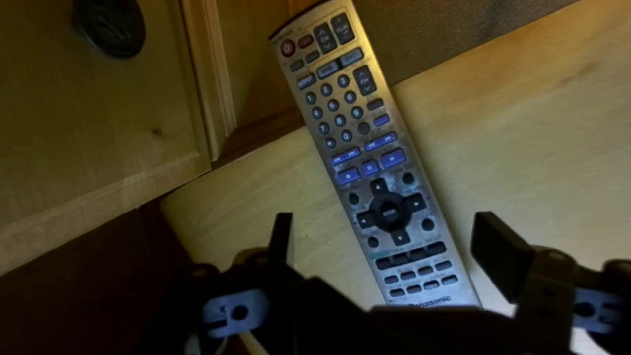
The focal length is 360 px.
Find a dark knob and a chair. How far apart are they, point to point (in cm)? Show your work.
Dark knob: at (111, 27), depth ≈ 15.7 cm
Chair: at (532, 128), depth ≈ 17.4 cm
Offset across the image ≈ 19.7 cm
Depth offset = 17.4 - 15.7 = 1.7 cm
Straight-line distance = sqrt(offset across the image^2 + depth offset^2) = sqrt(19.7^2 + 1.7^2) = 19.8 cm
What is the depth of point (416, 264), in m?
0.206
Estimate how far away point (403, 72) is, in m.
0.552
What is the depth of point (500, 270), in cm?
13.7
